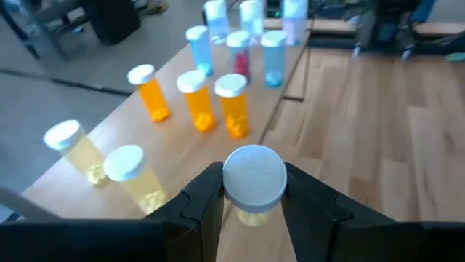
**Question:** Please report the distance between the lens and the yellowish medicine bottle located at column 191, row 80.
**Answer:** Roughly 22.1 centimeters from the viewpoint.

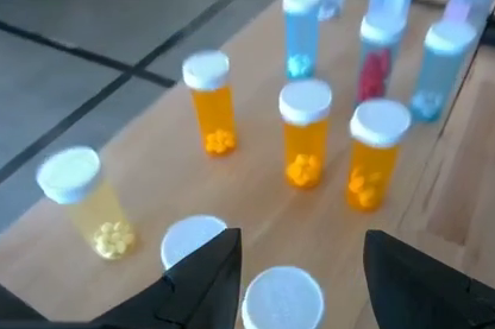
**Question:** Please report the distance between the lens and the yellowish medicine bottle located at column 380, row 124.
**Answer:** Roughly 18.4 centimeters from the viewpoint.

